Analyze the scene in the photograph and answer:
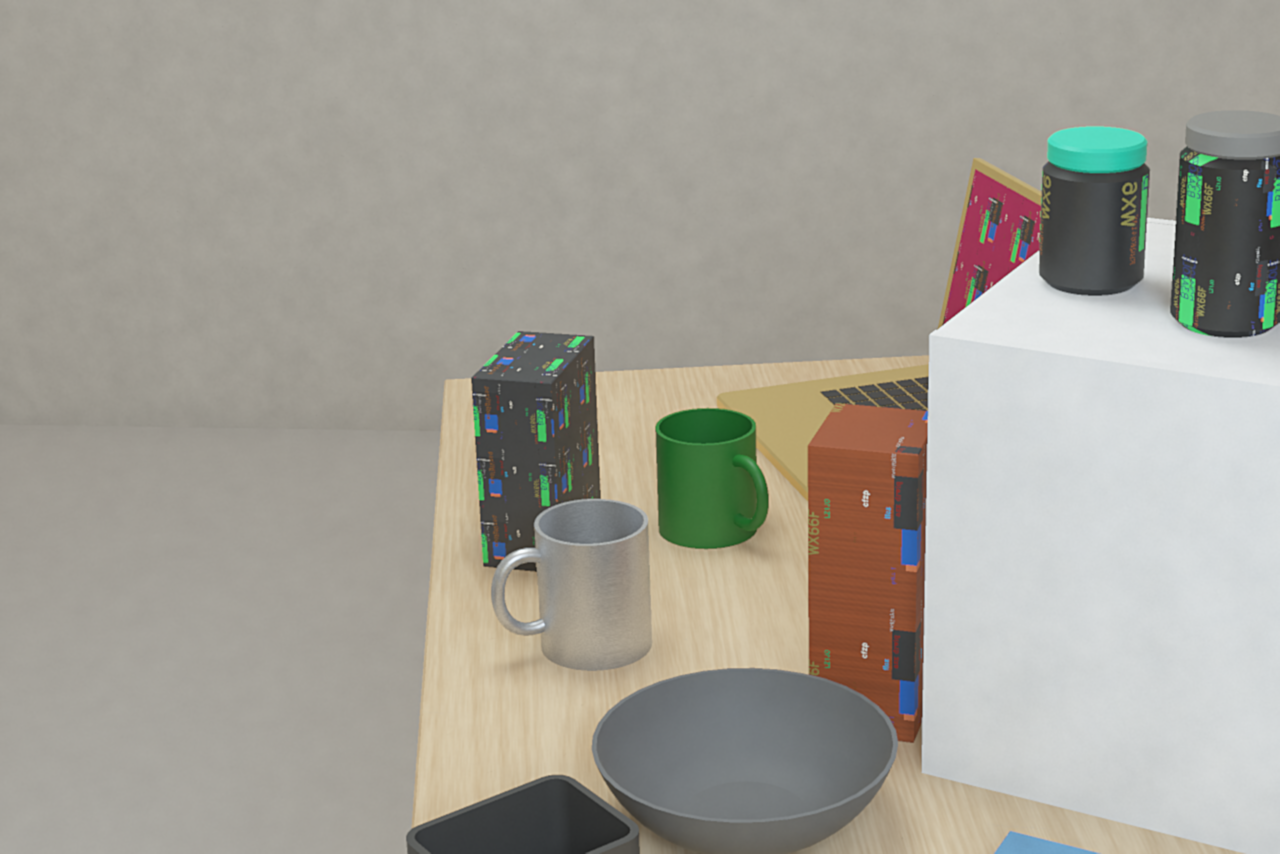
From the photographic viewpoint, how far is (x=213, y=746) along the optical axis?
3.093 metres

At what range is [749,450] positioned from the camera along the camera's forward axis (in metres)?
1.728

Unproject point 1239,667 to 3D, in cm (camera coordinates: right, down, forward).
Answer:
(35.2, 14.1, 127.1)

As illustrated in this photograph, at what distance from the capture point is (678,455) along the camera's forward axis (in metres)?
1.717

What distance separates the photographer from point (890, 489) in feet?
4.533

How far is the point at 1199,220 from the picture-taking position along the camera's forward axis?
125.6cm

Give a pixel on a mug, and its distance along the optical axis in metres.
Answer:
(709, 478), 1.717 metres

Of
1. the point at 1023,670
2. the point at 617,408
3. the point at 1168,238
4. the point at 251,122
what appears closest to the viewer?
the point at 1023,670

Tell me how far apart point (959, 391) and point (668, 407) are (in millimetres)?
752

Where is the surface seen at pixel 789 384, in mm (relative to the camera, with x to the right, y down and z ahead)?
(141, -40, 2047)

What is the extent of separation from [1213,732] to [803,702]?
0.266 m

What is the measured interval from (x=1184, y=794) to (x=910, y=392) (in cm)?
74.7

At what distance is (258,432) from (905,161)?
1357mm

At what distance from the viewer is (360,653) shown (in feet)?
10.977

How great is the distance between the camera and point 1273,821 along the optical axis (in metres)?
1.294

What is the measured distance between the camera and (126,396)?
4.255 metres

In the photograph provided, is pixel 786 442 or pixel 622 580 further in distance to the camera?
pixel 786 442

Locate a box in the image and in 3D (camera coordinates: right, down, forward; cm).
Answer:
(869,557), at (14.9, 8.5, 140.4)

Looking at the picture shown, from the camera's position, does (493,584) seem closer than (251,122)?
Yes
